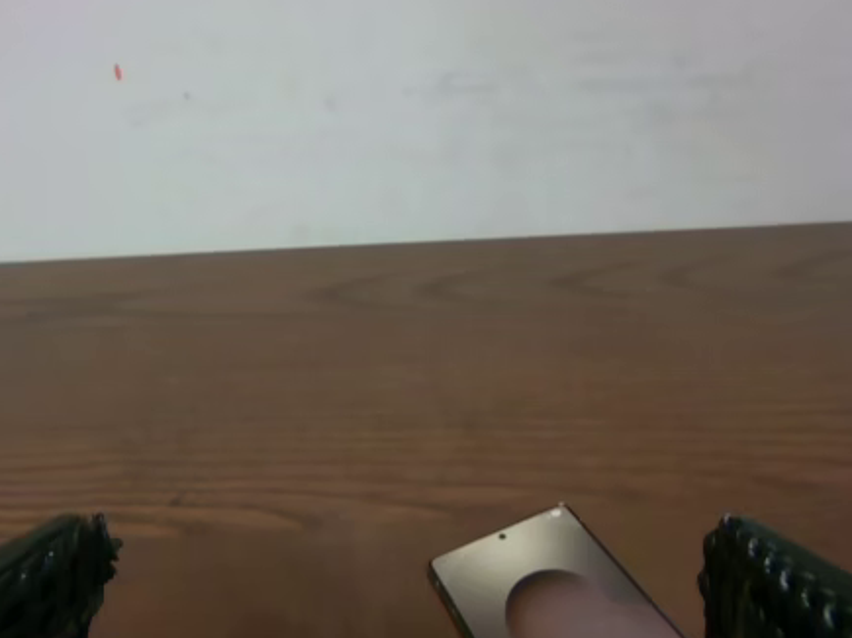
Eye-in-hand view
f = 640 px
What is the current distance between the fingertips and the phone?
19.7 cm
